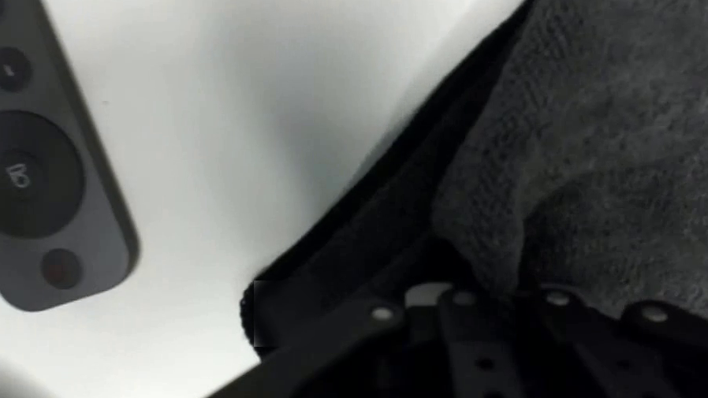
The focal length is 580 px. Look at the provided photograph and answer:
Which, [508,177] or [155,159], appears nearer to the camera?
[508,177]

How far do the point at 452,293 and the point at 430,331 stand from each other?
1.1cm

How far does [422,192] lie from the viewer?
16.6 cm

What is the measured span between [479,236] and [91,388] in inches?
5.54

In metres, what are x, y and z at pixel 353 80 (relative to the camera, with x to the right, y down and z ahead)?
(0.000, -0.035, 0.173)

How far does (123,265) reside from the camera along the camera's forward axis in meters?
0.179

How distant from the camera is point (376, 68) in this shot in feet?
0.564

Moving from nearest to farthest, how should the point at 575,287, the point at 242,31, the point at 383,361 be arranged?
1. the point at 383,361
2. the point at 575,287
3. the point at 242,31

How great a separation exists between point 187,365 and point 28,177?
7.6cm

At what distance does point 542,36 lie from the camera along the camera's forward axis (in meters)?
0.141

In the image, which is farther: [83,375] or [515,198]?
[83,375]

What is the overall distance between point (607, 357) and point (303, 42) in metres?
0.120

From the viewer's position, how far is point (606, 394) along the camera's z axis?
0.089 metres

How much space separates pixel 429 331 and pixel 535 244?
0.146 feet

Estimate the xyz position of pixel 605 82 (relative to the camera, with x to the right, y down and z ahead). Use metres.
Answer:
(0.063, -0.029, 0.145)

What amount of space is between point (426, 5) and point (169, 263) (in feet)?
0.366

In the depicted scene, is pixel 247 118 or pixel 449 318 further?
pixel 247 118

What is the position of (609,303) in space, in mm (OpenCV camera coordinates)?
(68, 28, 151)

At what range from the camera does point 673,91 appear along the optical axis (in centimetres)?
14.7

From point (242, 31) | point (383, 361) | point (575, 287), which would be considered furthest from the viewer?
point (242, 31)

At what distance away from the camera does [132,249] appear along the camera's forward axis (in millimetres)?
181

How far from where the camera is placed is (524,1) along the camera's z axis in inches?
6.53

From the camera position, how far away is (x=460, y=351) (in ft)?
0.326
